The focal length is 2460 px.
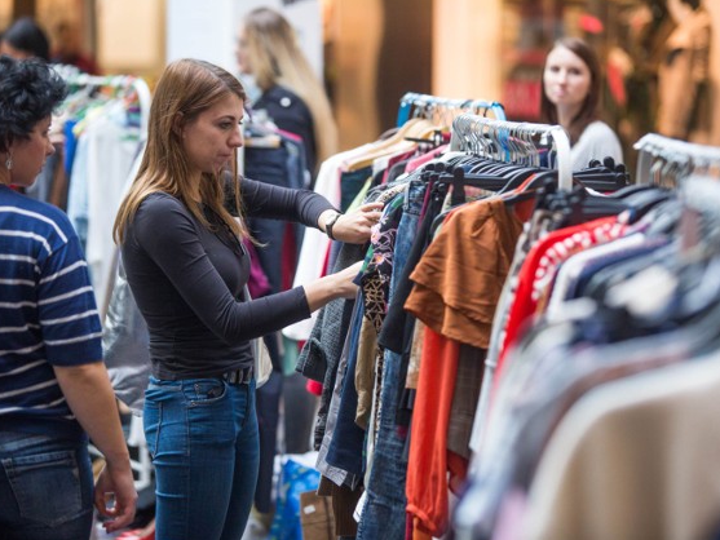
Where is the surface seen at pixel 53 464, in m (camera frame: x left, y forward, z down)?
(0.70, 5.65, 0.45)

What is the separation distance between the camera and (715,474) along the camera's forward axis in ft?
10.9

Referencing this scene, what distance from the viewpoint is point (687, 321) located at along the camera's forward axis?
3.70m

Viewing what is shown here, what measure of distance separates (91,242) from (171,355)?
4265 millimetres

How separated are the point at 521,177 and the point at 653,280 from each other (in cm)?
183

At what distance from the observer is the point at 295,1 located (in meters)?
14.9

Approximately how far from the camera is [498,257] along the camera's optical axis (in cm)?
539

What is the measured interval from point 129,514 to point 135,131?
5.11 m

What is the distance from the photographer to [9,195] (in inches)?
223

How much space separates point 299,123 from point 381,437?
20.1 ft

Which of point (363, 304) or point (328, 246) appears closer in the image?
point (363, 304)

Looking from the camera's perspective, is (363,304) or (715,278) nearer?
(715,278)

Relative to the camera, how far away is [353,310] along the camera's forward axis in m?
6.79

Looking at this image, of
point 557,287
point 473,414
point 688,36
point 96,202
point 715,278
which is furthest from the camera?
point 688,36

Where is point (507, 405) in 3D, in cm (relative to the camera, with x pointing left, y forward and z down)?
(-25, 416, 23)

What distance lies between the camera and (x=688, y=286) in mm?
3842

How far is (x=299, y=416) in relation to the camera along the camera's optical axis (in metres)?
11.7

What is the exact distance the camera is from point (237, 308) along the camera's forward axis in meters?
6.31

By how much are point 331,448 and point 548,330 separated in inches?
104

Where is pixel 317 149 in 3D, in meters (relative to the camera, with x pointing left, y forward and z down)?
(0.22, 12.52, -0.61)

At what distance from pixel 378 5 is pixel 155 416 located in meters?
10.3

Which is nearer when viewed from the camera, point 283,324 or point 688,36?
point 283,324

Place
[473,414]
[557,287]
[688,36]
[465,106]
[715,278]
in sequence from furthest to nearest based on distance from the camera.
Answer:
[688,36] > [465,106] > [473,414] > [557,287] > [715,278]
